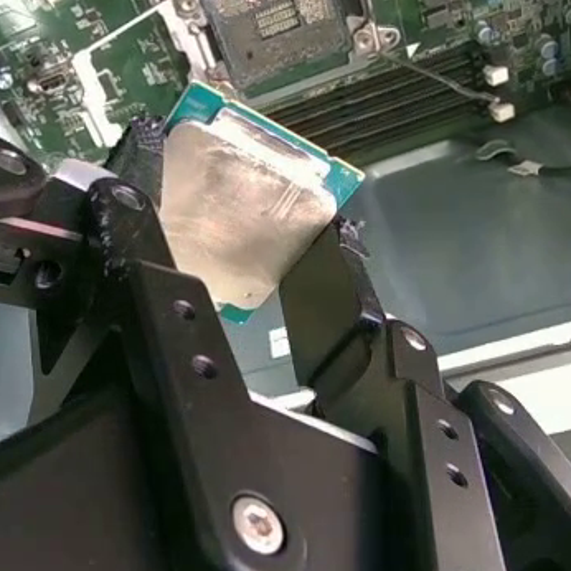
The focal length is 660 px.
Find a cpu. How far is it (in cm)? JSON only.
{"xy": [246, 208], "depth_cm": 14.5}
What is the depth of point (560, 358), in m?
0.220
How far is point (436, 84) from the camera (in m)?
0.318
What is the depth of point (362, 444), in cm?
9.3
